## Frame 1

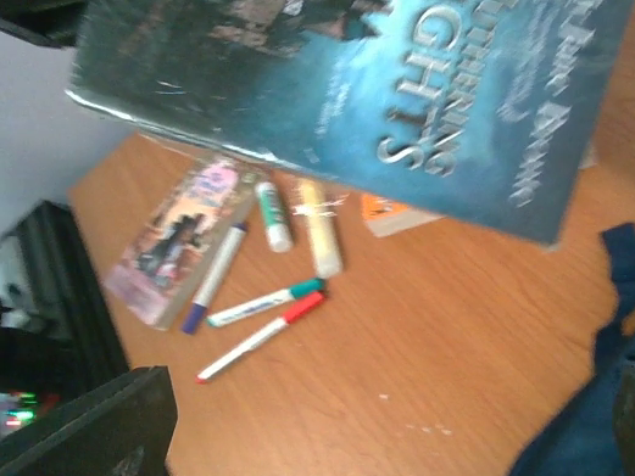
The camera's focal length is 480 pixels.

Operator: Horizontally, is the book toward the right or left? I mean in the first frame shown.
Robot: right
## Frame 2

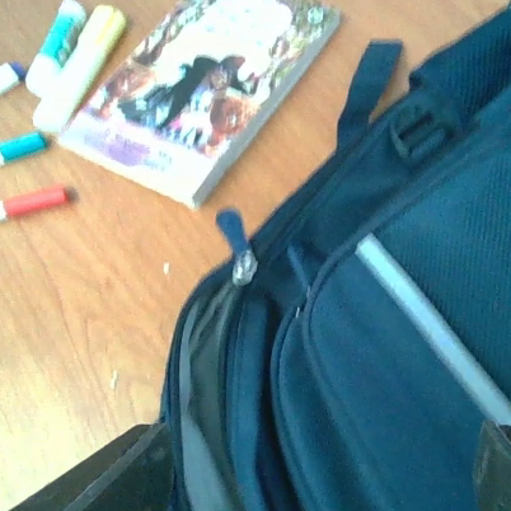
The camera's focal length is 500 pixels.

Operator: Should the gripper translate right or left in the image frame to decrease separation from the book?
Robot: left
